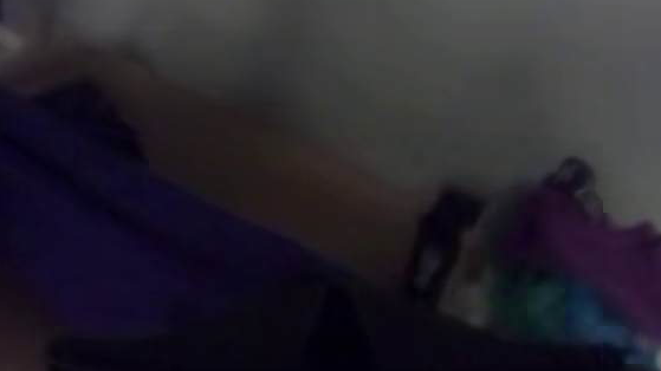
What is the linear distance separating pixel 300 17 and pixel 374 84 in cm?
18.2

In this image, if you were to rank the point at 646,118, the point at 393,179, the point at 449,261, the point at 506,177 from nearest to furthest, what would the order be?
the point at 449,261 → the point at 646,118 → the point at 506,177 → the point at 393,179

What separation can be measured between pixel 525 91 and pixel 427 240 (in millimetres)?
354

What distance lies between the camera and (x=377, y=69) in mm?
677

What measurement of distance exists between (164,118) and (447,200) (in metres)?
0.456

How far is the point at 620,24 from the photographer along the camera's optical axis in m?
0.458

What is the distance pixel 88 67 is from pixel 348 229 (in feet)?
2.041

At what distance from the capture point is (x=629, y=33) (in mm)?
457

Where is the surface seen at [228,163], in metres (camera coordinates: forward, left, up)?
(0.568, 0.145, 0.031)

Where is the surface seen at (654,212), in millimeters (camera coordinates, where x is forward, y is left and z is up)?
(556, -578, -50)

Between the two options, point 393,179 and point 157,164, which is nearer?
point 157,164

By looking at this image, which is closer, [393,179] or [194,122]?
[194,122]

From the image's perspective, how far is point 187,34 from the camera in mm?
818

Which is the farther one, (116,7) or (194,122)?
(116,7)

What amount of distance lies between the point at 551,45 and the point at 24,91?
911 mm

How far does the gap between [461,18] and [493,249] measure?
41.3 centimetres

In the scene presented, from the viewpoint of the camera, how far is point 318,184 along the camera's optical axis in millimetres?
578

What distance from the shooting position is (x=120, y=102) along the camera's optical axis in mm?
625

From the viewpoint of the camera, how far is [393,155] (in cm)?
74.5

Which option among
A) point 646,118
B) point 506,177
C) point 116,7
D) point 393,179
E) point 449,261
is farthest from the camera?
point 116,7

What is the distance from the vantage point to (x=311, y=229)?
1.652ft

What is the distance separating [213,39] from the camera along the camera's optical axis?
795mm

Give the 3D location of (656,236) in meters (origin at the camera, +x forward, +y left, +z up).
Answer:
(0.278, -0.294, -0.048)
